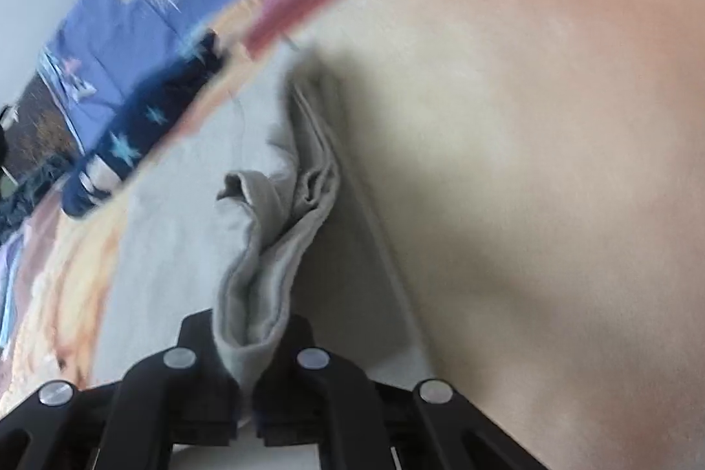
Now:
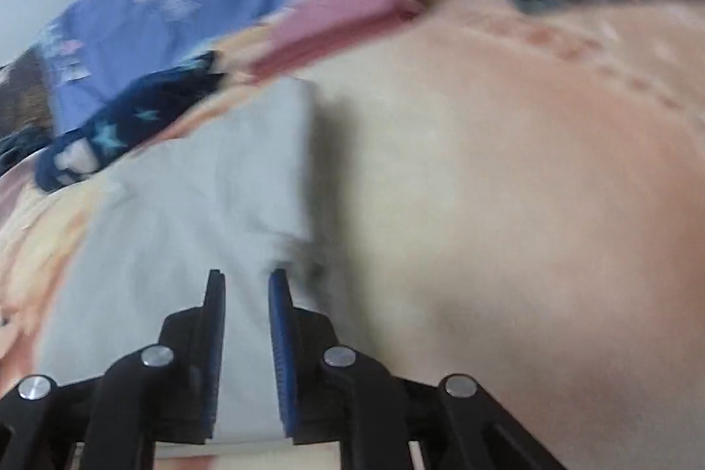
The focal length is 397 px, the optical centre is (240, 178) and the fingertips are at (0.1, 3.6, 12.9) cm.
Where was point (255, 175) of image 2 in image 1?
[270, 163]
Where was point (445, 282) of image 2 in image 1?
[516, 252]
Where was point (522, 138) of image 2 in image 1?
[572, 52]
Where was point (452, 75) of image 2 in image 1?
out of view
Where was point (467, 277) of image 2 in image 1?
[542, 242]
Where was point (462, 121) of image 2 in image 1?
[492, 49]
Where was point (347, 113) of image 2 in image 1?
[359, 67]
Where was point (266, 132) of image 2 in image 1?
[275, 107]
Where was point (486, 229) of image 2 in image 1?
[553, 178]
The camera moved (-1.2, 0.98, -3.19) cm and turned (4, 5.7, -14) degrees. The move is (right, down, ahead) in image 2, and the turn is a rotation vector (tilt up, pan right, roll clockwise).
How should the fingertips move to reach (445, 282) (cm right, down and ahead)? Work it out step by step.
In image 1: (516, 252)
Lens distortion: too large to triangulate
Depth ≈ 14.3 cm
Right of the camera ≈ 8.4 cm
Down from the camera ≈ 4.3 cm
From the fingertips = (right, down, depth) - fingertips = (8.4, 4.3, 14.3) - (0.1, 3.6, 12.9) = (8.3, 0.7, 1.4) cm
Would closing now pinch that exact spot? no
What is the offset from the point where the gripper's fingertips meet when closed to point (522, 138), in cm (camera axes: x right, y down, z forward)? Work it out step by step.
In image 1: (572, 52)
Lens distortion: too large to triangulate
Depth ≈ 15.6 cm
Right of the camera ≈ 13.7 cm
Down from the camera ≈ -2.0 cm
From the fingertips = (right, down, depth) - fingertips = (13.7, -2.0, 15.6) - (0.1, 3.6, 12.9) = (13.6, -5.6, 2.7) cm
Would closing now pinch that exact spot? no
